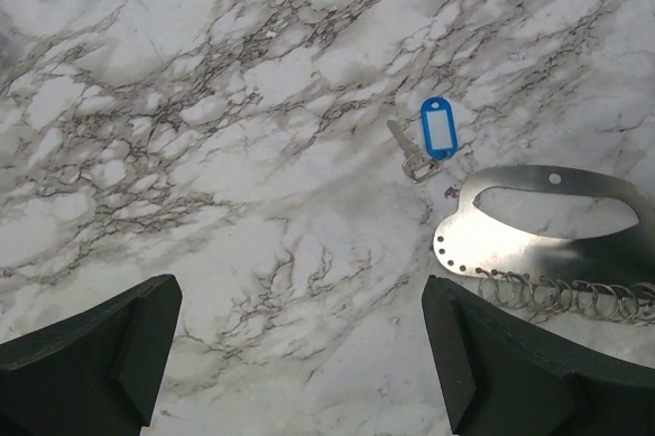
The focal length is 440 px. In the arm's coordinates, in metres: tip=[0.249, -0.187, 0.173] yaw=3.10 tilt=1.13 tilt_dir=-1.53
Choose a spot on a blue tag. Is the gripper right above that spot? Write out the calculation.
Blue tag: pixel (437, 126)
Spot straight below the gripper: (349, 318)
Error right in the picture ≈ 0.067 m
Error up in the picture ≈ 0.135 m
Picture right, in the arm's axes = (cos(yaw), sin(yaw)) = (cos(3.10), sin(3.10)) = (-0.999, 0.042)
Picture up, in the arm's axes = (-sin(yaw), cos(yaw)) = (-0.042, -0.999)
Move = error right · picture right + error up · picture up = 0.067 · (-0.999, 0.042) + 0.135 · (-0.042, -0.999) = (-0.073, -0.132) m
Goal = tip + move = (0.249, -0.187) + (-0.073, -0.132) = (0.176, -0.319) m
Distance to move = √((-0.073)² + (-0.132)²) = 0.151 m
Lined up (within 0.02 m)? 0.151 ≥ 0.02, so no
